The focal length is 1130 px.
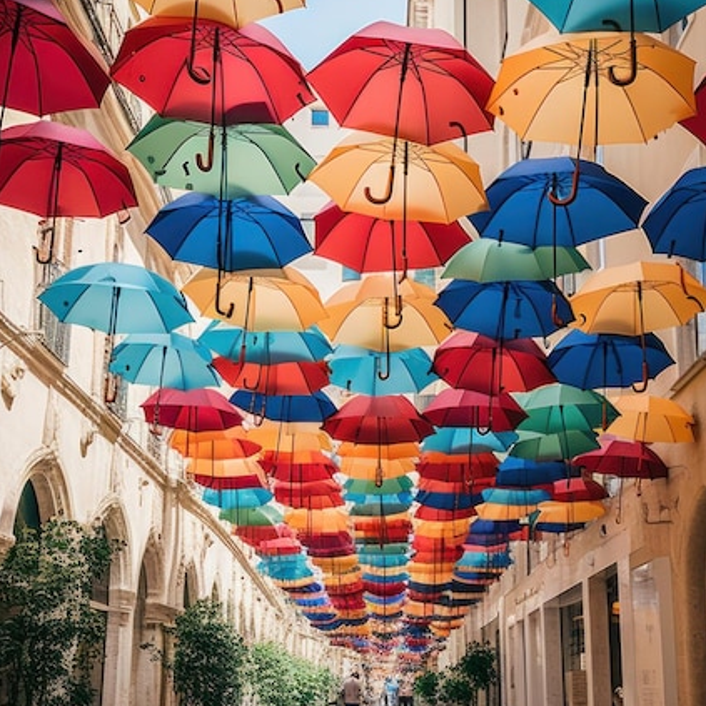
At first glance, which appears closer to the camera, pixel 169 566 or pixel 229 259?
pixel 229 259

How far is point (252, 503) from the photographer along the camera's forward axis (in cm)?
2147

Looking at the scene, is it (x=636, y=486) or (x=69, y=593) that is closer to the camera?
(x=69, y=593)

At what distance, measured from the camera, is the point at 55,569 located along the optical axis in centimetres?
1241

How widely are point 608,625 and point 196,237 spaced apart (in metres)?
12.3

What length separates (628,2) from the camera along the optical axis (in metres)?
7.25

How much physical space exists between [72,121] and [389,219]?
362 inches

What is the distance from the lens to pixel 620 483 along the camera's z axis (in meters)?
17.6

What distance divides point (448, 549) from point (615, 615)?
31.1 feet

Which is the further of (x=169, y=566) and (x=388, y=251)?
(x=169, y=566)

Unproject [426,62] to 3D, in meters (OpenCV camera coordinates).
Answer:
(0.53, -2.09, 8.22)

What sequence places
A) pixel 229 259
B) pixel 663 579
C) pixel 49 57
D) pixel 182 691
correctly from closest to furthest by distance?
pixel 49 57, pixel 229 259, pixel 663 579, pixel 182 691

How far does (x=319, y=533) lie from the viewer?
83.8ft

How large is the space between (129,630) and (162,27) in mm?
15076

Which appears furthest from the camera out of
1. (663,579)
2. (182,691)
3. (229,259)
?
(182,691)

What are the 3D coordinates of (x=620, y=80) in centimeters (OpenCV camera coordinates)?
(181, -185, 770)

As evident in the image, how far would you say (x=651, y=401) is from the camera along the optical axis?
43.1ft

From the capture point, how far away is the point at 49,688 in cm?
1234

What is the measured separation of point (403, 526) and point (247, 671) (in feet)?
17.4

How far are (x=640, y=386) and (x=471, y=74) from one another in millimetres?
7935

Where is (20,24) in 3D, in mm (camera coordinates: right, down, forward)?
(-2269, -2247, 7898)

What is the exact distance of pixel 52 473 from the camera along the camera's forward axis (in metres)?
16.7

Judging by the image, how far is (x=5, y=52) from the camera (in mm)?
8141
